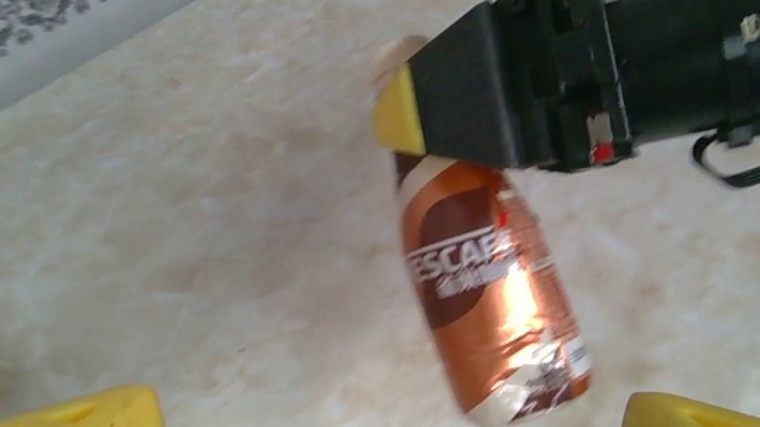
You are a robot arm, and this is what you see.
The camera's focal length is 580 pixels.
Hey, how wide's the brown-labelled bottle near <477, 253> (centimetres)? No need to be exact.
6
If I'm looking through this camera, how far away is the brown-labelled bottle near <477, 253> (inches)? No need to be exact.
9
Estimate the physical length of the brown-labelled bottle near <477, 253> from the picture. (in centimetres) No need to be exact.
10
